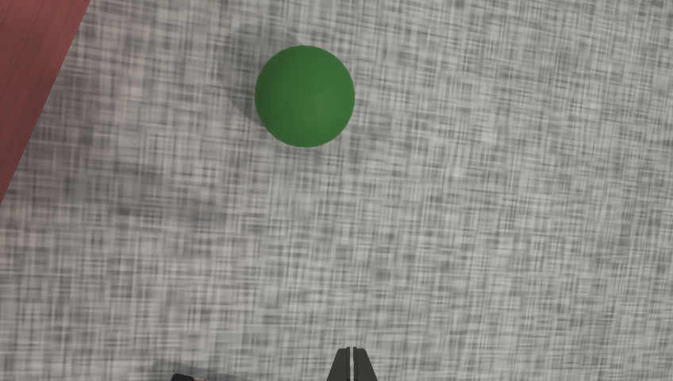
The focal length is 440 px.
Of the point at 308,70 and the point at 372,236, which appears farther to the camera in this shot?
the point at 372,236

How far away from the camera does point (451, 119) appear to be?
21.3cm

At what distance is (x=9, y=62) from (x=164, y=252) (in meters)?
0.09

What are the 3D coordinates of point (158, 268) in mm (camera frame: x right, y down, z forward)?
(-76, 33, 187)

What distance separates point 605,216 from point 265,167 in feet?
0.61

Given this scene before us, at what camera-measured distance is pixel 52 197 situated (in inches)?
6.90

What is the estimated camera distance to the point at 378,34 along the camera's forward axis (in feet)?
0.66

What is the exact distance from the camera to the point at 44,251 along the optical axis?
0.579ft

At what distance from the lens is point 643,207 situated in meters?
0.24

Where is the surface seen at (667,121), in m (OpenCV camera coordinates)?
(0.183, -0.038, 0.244)

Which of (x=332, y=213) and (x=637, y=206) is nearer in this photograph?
(x=332, y=213)

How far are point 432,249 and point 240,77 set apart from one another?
0.398 feet

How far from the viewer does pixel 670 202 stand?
24.9cm

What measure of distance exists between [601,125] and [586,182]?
1.23 inches

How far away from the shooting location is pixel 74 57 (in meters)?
0.17

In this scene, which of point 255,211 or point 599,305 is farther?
point 599,305

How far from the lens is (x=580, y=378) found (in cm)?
24.6
